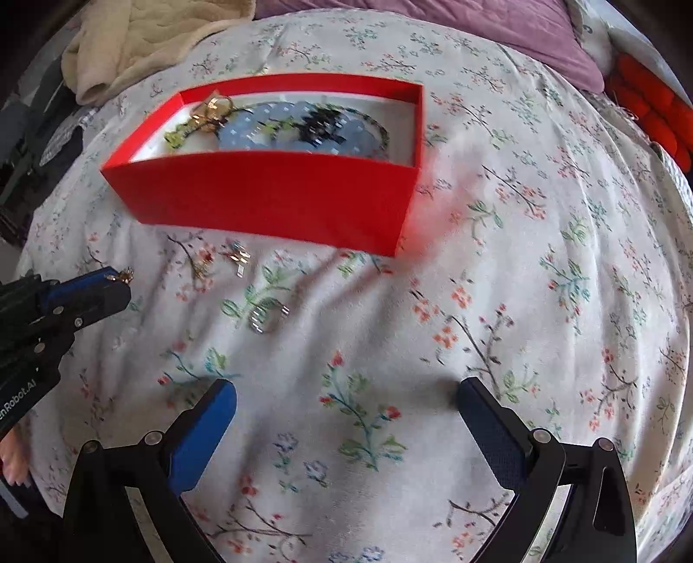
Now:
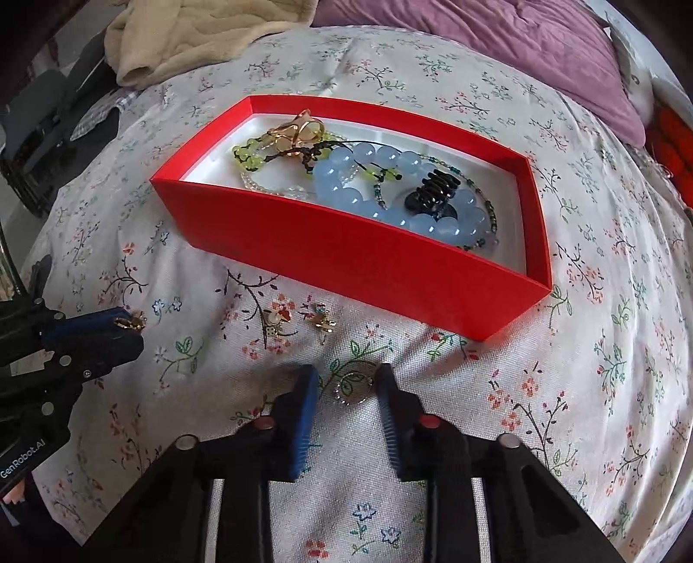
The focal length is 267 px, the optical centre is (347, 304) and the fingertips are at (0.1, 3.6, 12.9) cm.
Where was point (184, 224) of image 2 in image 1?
[131, 203]
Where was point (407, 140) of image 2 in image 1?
[309, 96]
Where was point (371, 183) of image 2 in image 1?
[269, 134]
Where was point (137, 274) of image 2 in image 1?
[99, 255]
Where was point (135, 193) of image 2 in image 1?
[97, 193]
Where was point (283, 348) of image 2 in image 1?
[207, 287]
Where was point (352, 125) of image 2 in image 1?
[261, 95]
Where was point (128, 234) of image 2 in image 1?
[92, 226]
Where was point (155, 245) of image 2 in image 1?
[113, 229]
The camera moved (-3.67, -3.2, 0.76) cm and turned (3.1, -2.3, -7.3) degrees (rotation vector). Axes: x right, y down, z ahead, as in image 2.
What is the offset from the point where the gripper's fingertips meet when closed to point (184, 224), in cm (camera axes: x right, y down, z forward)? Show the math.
Match in image 1: (131, 203)
Lens distortion: too large to triangulate
Depth by eye ≈ 12.2 cm
Right of the camera ≈ -8.9 cm
Down from the camera ≈ -4.4 cm
From the fingertips = (right, down, depth) - fingertips = (-8.9, -4.4, 12.2) - (0.1, 3.6, 12.9) = (-9.0, -8.0, -0.7) cm
If I closed now, would that point be between the fingertips? no
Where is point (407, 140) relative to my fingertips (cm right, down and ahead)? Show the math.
Match in image 1: (309, 96)
Lens distortion: too large to triangulate
Depth by eye ≈ 12.7 cm
Right of the camera ≈ 3.4 cm
Down from the camera ≈ -9.2 cm
From the fingertips = (right, down, depth) - fingertips = (3.4, -9.2, 12.7) - (0.1, 3.6, 12.9) = (3.3, -12.8, -0.2) cm
If I closed now, would that point be between the fingertips? no
